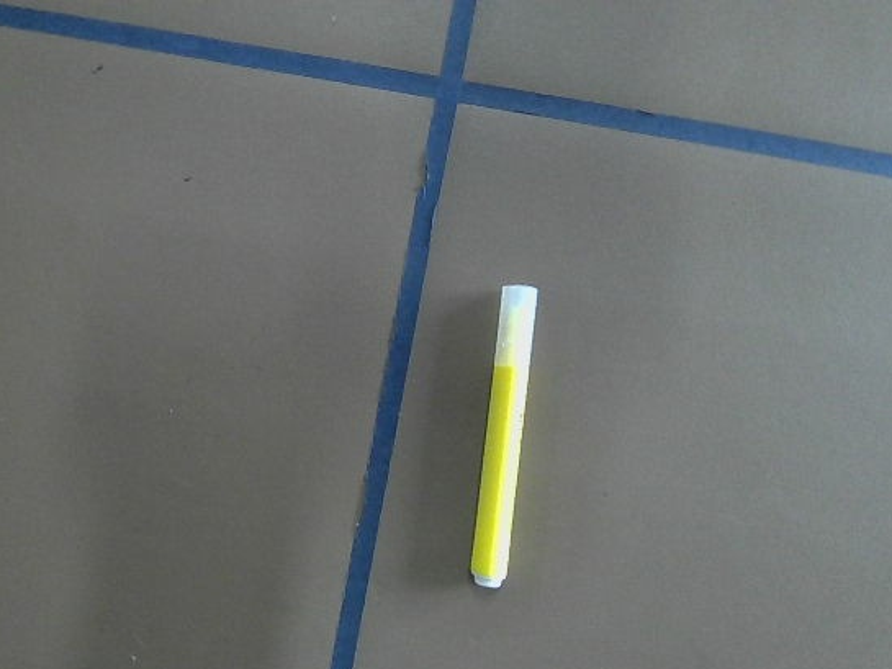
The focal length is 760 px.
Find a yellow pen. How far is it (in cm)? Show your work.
Pixel: (496, 502)
Endpoints: (487, 586), (520, 285)
Size in the image = √((520 - 487)² + (586 - 285)²) = 303 px
Physical size ≈ 13.2 cm
Distance = focal length · physical size / size in the image = 760 · 13.2 / 303 = 33.1 cm
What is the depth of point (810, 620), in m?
0.34
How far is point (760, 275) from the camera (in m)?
0.34
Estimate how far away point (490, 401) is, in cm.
33.4
